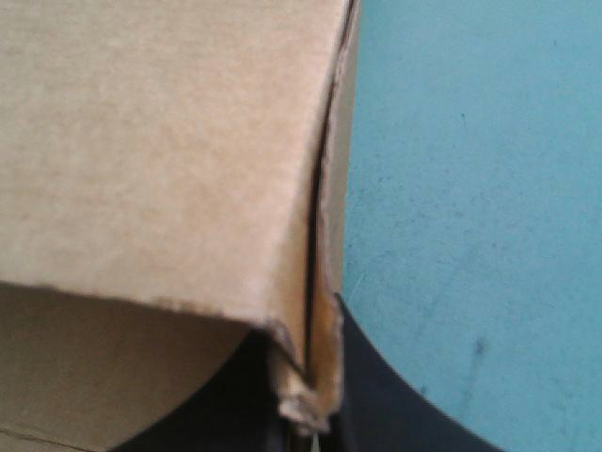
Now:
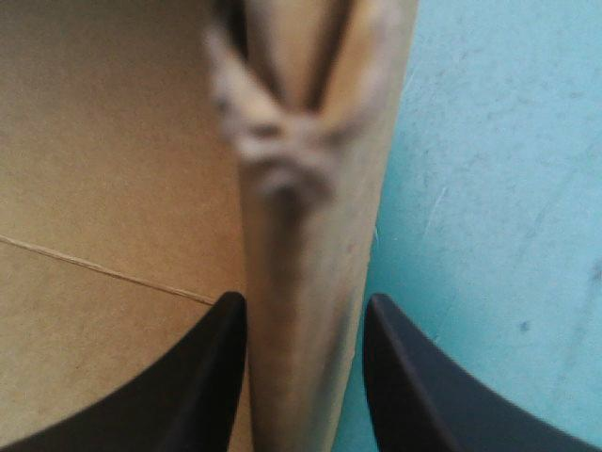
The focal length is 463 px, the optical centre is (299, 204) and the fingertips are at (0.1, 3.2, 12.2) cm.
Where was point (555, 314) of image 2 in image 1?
[447, 380]
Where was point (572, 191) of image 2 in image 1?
[457, 283]
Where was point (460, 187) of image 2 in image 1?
[374, 274]
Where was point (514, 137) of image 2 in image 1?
[414, 241]
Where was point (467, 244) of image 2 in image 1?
[379, 319]
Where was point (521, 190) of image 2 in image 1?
[420, 280]
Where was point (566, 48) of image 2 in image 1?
[451, 182]
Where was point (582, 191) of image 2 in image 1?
[465, 284]
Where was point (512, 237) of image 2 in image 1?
[413, 316]
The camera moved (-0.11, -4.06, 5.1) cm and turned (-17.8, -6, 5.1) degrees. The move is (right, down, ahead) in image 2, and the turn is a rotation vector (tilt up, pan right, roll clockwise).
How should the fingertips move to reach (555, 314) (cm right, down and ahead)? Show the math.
In image 1: (447, 380)
Lens distortion: small
Without the rotation = (447, 380) rotated by (17.8, 6, -5.1) degrees = (500, 217)
Parallax in y = 217 - 314 = -97 px
Pixels from centre = 217 - 204 = 13 px
Depth = (focal length * move down - pixels from centre * move ahead) / parallax = (463 * (-4.06) - 13 * 5.1) / (-97) = (-1879.78 - 66.3) / (-97) = -1946.08 / (-97) = 20.1 cm
Right of the camera ≈ 10.9 cm
Down from the camera ≈ 4.7 cm
Offset = (right, down, depth) - fingertips = (10.9, 4.7, 20.1) - (0.1, 3.2, 12.2) = (10.8, 1.5, 7.9) cm
Between the fingers? no
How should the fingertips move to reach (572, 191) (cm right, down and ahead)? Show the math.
In image 1: (457, 283)
Lens distortion: small
Without the rotation = (457, 283) rotated by (17.8, 6, -5.1) degrees = (514, 121)
Parallax in y = 121 - 191 = -70 px
Pixels from centre = 121 - 204 = -83 px
Depth = (focal length * move down - pixels from centre * move ahead) / parallax = (463 * (-4.06) - (-83) * 5.1) / (-70) = (-1879.78 - (-423.3)) / (-70) = -1456.48 / (-70) = 20.8 cm
Right of the camera ≈ 12.0 cm
Down from the camera ≈ -0.6 cm
Offset = (right, down, depth) - fingertips = (12.0, -0.6, 20.8) - (0.1, 3.2, 12.2) = (11.9, -3.8, 8.6) cm
Between the fingers? no
